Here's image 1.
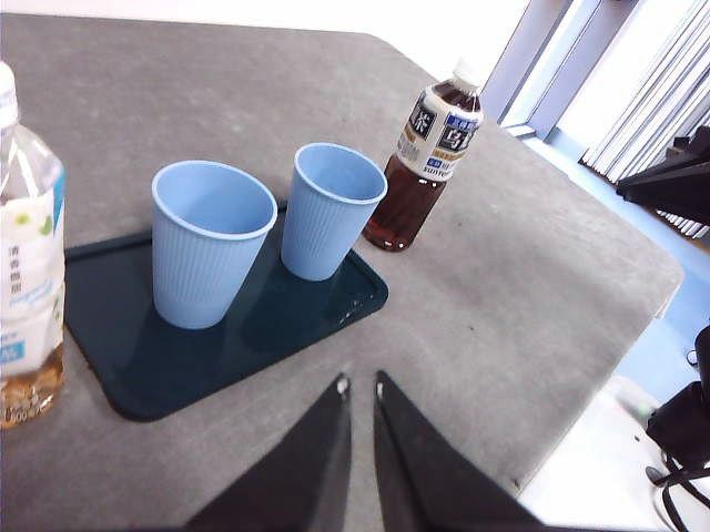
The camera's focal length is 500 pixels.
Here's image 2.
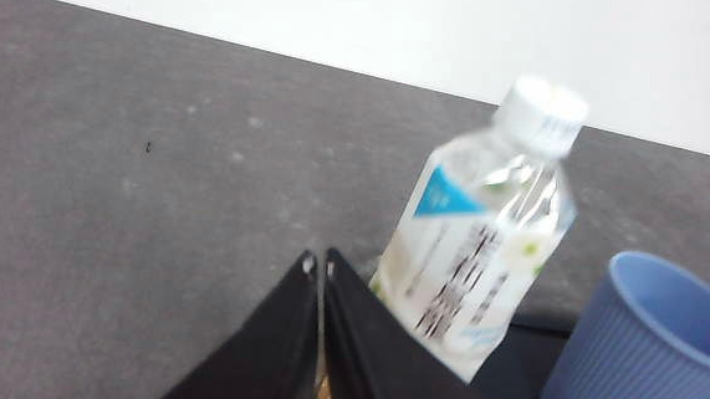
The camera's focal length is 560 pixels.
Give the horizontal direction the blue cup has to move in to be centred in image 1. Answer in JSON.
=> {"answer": "right"}
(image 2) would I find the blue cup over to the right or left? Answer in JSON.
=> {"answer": "right"}
